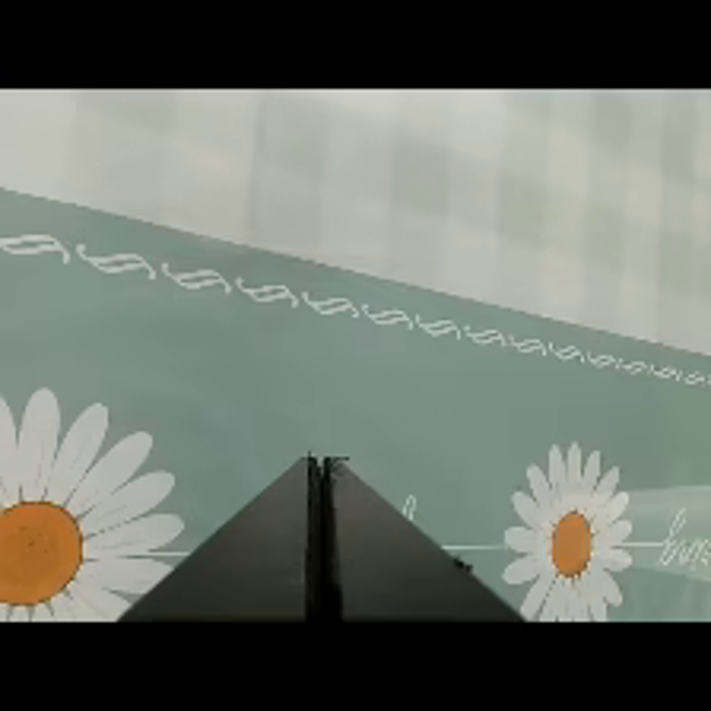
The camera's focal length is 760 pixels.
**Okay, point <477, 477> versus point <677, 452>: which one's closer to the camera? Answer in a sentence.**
Comparing point <477, 477> and point <677, 452>, the smaller distance from the camera belongs to point <477, 477>.

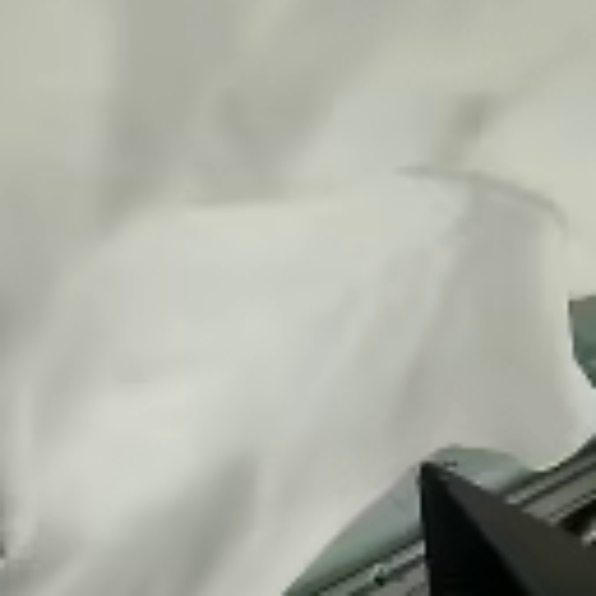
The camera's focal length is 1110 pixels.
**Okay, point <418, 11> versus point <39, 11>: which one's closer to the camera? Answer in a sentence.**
Comparing point <418, 11> and point <39, 11>, the smaller distance from the camera belongs to point <39, 11>.

